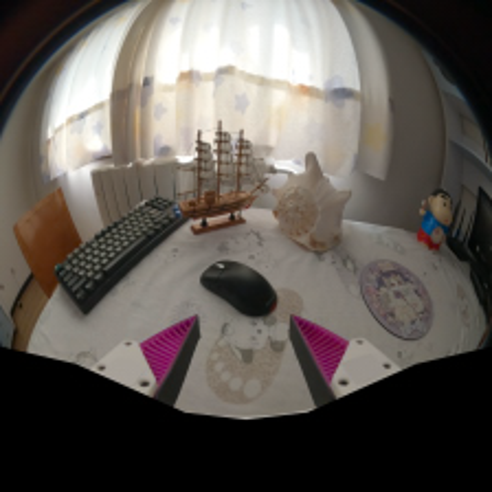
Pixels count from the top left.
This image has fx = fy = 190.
> camera frame: the location of the black keyboard located at [88, 273] relative to the wooden ship model located at [227, 165], as left/right, up/down, forward/back distances? In mm, please. Positive means right and down and forward.
[-227, 210, -131]
> Versus the black keyboard located at [88, 273], is the dark computer mouse further right or further left in the image?
right
> Looking at this image, is the dark computer mouse too wide for a gripper whose fingers open to 22 mm? Return a boolean.
true
> Tell me whether the wooden ship model needs to go down or up in the image to reach the dark computer mouse.
down
